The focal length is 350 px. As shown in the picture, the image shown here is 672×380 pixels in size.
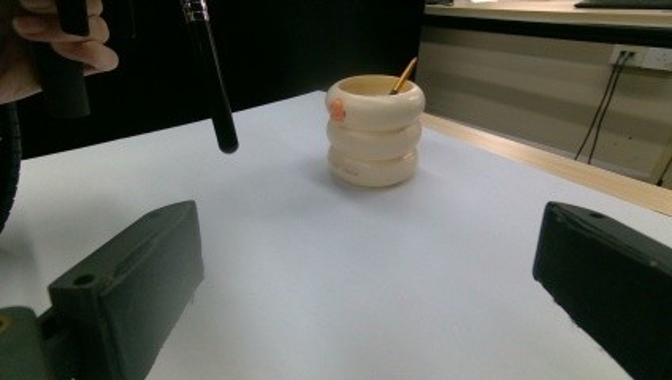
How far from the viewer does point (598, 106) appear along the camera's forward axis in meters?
1.211

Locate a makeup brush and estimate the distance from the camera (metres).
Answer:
(211, 78), 0.185 metres

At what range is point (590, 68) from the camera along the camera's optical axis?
3.889ft

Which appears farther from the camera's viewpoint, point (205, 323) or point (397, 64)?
point (397, 64)

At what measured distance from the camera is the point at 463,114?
1.602 m

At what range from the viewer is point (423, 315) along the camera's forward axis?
0.230 meters

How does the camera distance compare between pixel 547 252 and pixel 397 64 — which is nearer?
pixel 547 252

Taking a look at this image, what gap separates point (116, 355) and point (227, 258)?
9.18 inches

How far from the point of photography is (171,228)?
74 millimetres

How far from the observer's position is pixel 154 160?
1.441ft

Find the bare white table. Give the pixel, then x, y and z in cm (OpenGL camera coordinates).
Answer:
[357,269], at (1.7, -6.3, -26.8)

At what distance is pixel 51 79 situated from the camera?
21.6cm

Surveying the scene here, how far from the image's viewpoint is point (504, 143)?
505 mm

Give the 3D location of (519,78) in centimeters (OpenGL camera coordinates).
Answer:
(73.3, 44.4, -136.7)

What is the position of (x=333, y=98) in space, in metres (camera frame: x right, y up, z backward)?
(-0.002, 0.088, -0.335)

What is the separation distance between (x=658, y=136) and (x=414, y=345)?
55.05 inches

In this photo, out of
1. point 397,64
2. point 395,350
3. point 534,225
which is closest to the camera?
point 395,350

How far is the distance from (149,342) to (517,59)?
158.3 cm

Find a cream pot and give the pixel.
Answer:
(374, 130)

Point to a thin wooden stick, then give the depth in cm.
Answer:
[404, 76], 36.1 cm

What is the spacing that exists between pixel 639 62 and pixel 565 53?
22.0 cm
